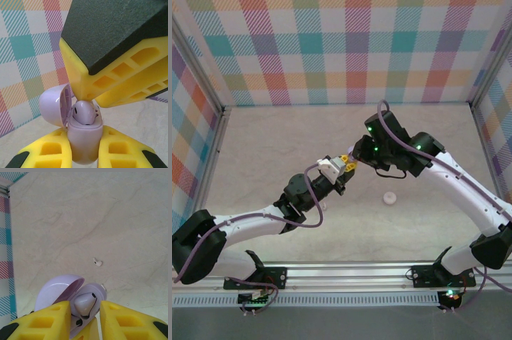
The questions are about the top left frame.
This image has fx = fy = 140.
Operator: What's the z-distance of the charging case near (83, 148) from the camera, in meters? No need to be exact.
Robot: Maybe 0.07 meters.
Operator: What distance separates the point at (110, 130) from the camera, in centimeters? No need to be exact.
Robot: I'd say 8 centimeters.
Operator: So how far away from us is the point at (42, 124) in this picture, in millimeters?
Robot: Depth: 547 millimeters.
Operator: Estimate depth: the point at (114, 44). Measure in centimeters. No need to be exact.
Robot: 5 centimeters from the camera.
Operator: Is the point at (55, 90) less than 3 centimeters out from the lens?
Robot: no
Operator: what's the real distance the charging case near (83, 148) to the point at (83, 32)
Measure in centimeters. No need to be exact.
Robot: Somewhere around 6 centimeters.
